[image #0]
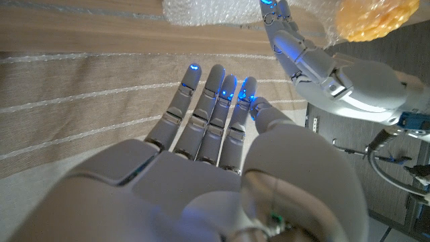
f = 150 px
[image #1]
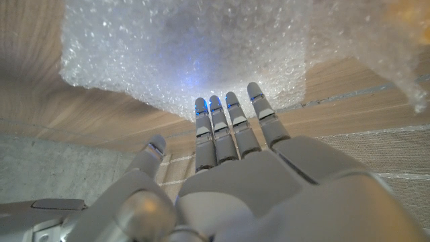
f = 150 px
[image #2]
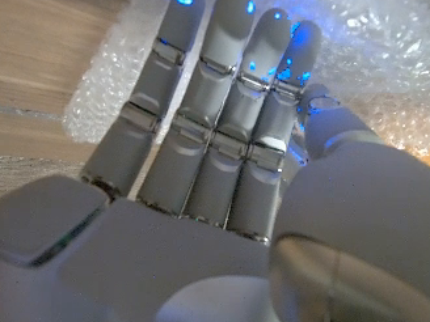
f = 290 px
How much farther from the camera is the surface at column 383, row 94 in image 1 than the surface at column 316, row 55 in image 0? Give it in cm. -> 10.4 centimetres
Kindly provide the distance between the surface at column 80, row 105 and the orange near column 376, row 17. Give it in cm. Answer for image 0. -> 71.1 centimetres
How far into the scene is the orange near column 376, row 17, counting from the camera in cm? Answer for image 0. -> 21.3 centimetres
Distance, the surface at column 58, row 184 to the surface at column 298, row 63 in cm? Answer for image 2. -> 9.0 centimetres
